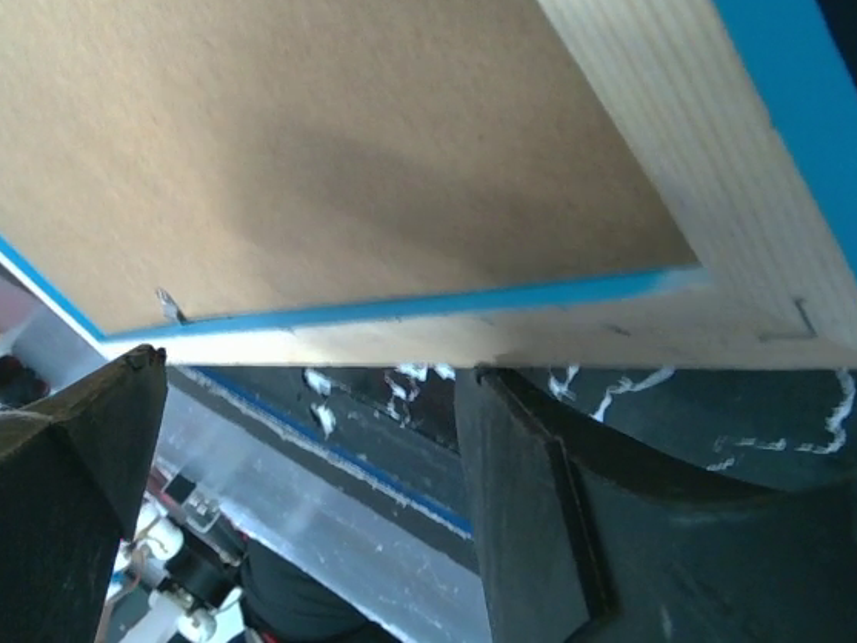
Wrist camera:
Operator: Measure the gap from the fingertips to the brown fibreboard backing at (250, 103). In m, please. Tell me briefly.
Robot: About 0.06 m straight-line.
